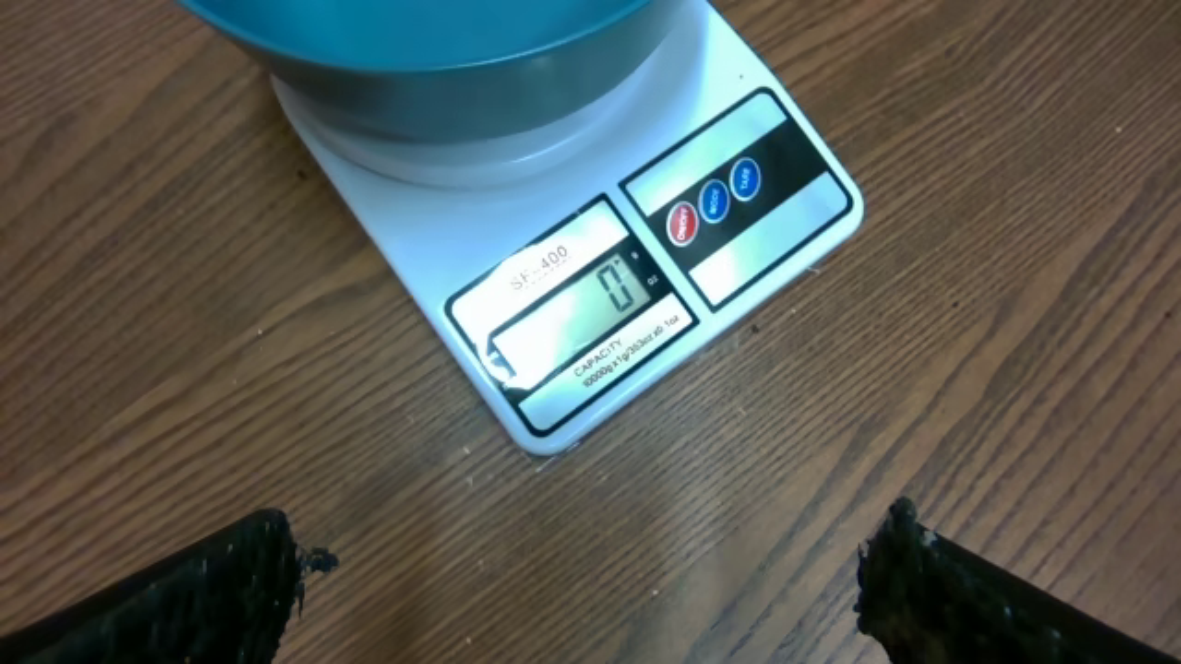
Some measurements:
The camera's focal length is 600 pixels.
Give me the longest visible dimension of the display. 52 mm
The display width? 20 mm
If you stretched a string from the display located at x=604, y=296 straight to the scale located at x=587, y=238, how long would it be? 20 mm
